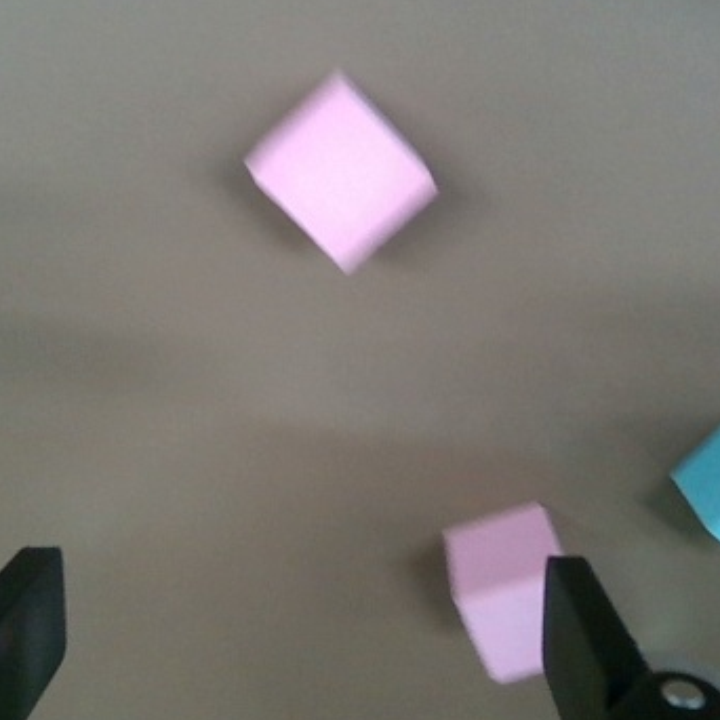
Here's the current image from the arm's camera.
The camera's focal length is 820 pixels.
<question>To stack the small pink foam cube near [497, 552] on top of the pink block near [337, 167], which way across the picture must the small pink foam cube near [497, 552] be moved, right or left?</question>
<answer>Left</answer>
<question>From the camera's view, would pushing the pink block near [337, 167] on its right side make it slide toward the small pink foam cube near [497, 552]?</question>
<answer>No</answer>
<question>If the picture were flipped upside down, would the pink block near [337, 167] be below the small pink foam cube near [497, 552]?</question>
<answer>Yes</answer>
